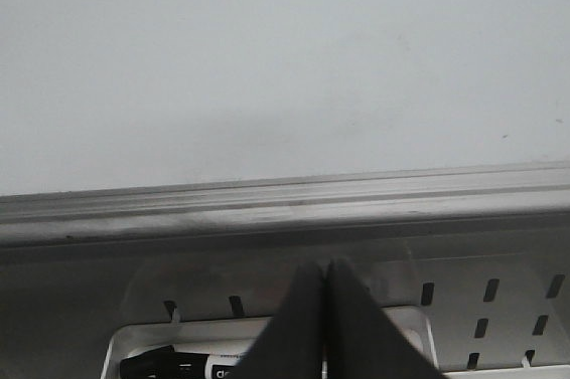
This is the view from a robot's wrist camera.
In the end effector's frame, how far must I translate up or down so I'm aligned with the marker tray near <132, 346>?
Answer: Down by 15.5 centimeters.
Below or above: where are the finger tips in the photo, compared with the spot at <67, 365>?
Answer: Above.
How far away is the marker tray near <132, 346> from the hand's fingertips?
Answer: About 25.9 centimeters.
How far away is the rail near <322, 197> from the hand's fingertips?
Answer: About 8.0 centimeters.
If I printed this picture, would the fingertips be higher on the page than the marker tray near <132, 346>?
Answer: Yes.
